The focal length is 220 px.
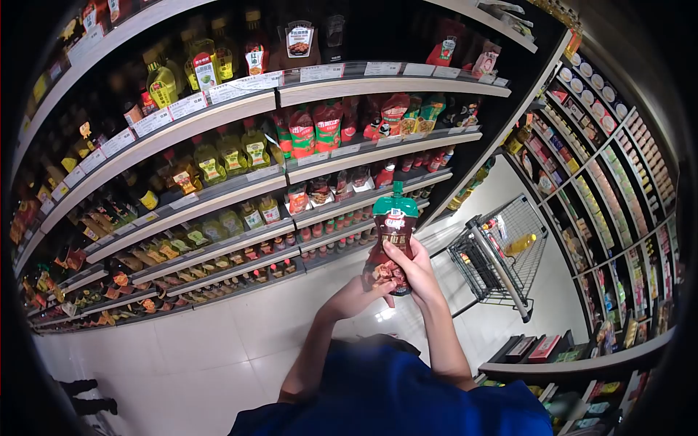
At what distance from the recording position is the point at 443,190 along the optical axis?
1.368 meters

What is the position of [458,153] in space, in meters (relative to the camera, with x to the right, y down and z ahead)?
(0.578, -0.339, 1.109)

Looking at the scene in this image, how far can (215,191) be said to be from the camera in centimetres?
55.1

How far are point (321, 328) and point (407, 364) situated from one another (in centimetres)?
23.3

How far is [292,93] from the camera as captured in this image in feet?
1.264

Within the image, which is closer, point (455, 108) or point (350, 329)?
point (455, 108)

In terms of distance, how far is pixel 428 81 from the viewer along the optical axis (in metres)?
0.502

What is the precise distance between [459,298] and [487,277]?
842mm

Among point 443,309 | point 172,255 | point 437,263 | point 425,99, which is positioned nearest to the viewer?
point 443,309

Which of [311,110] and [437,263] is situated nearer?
[311,110]

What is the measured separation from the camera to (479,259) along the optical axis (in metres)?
1.042

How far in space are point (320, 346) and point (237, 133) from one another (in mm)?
579

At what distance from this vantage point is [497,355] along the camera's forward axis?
4.701 ft

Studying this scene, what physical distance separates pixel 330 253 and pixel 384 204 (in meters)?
1.258

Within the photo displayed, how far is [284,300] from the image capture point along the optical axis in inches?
55.83

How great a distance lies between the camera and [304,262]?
58.81 inches

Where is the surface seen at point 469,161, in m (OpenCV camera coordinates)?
(0.636, -0.290, 1.092)

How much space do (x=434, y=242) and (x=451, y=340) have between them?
1679mm

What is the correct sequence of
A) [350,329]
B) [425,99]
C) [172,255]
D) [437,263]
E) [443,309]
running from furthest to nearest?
[437,263] > [350,329] > [172,255] > [425,99] > [443,309]

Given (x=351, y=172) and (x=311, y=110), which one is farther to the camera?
(x=351, y=172)

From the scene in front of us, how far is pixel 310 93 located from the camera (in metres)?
0.401

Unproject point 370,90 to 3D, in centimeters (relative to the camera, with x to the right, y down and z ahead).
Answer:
(3.8, -28.2, 45.3)

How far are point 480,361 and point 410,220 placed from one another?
2103 millimetres
